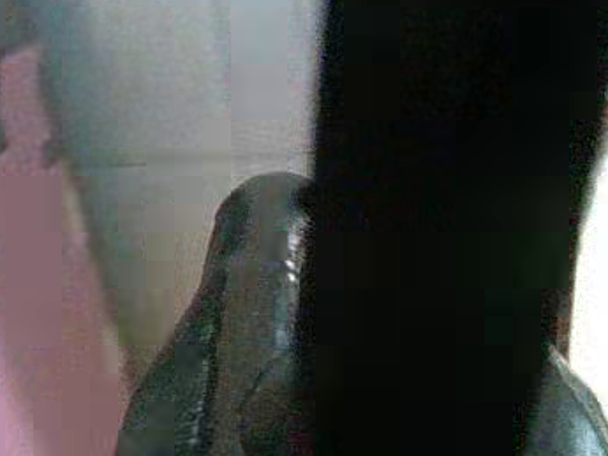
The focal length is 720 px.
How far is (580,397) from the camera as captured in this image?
0.070m

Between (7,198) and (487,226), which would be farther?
(7,198)

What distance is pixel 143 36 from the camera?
48.9 centimetres

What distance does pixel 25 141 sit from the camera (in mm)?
359

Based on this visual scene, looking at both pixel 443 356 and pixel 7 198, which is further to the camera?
pixel 7 198

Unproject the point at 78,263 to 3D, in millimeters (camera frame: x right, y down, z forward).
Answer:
(-126, 19, 402)

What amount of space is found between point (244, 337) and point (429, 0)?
0.111 ft

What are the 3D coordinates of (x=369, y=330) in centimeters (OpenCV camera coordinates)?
(0.5, 0.8, 5.8)

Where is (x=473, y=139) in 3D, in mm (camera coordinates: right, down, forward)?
(12, -7, 53)

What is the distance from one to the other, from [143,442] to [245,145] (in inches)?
18.21

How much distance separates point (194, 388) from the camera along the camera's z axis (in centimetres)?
6.4

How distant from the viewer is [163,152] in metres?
0.533

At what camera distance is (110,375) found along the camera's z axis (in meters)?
0.426

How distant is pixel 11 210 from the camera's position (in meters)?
0.341

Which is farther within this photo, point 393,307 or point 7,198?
point 7,198

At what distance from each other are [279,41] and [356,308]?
436 mm

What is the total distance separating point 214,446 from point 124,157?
1.637 ft

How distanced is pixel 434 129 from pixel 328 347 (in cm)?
1.9

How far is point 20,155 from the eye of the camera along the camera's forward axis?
35.4cm

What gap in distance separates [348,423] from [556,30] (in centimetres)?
3.4

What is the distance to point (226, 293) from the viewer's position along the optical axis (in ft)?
0.242
